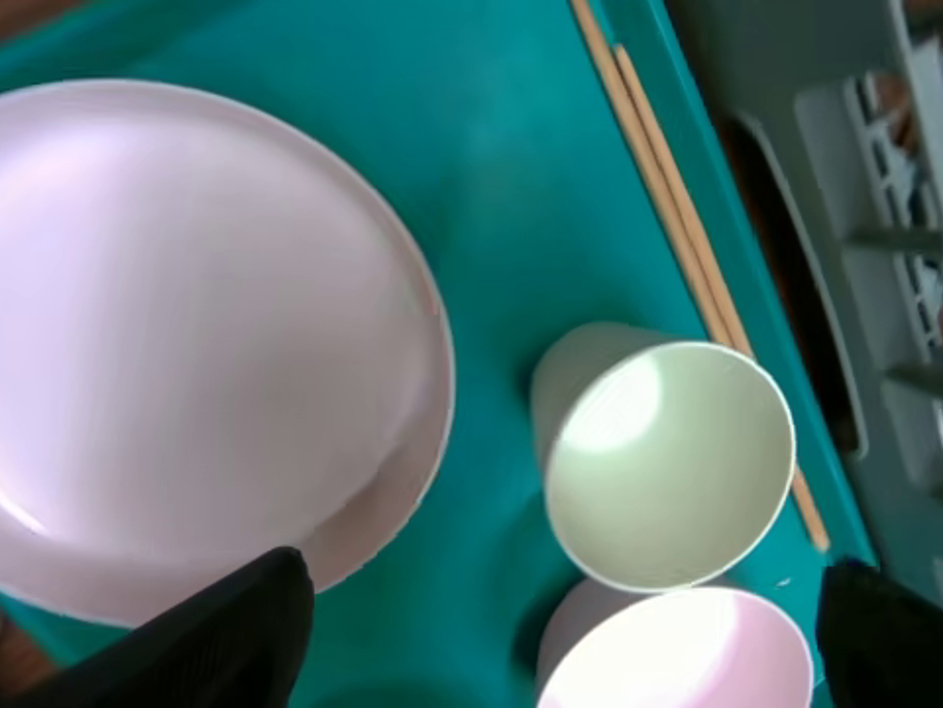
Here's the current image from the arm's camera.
Looking through the camera, the white plate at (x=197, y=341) is about 22.2 cm away.
Horizontally, the white plate is offset from the gripper to the left.
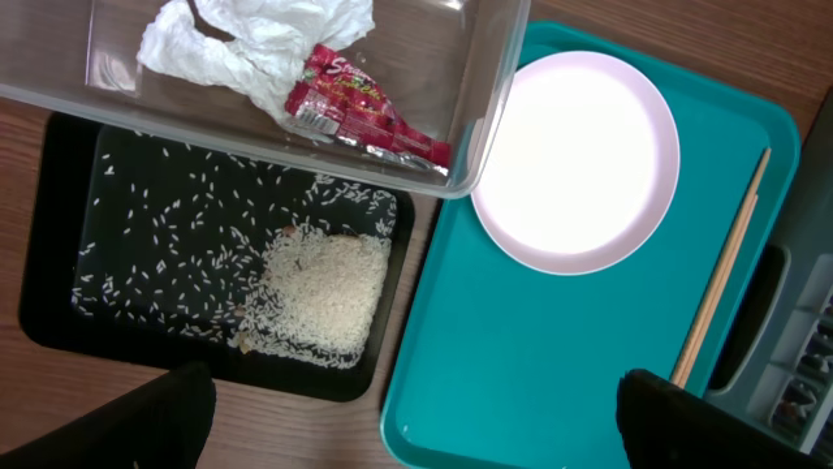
Looking through the camera, the black tray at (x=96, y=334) is about 35.1 cm away.
Horizontally, the white plate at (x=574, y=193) is offset from the gripper to the right.
